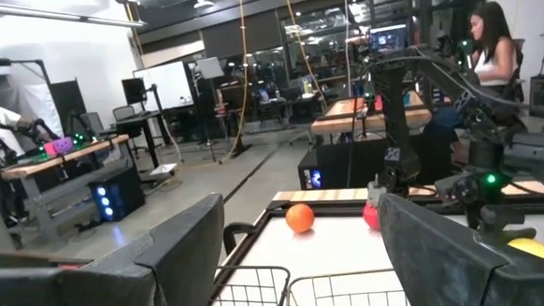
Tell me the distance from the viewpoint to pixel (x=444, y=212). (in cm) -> That's 74.2 centimetres.
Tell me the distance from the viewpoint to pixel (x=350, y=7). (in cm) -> That's 441.1 centimetres.
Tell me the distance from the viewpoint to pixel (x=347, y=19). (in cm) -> That's 444.6 centimetres.
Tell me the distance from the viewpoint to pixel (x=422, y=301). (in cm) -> That's 7.9 centimetres.
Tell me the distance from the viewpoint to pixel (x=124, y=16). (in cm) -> That's 497.9 centimetres.
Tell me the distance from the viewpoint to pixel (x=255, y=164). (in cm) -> That's 418.3 centimetres.
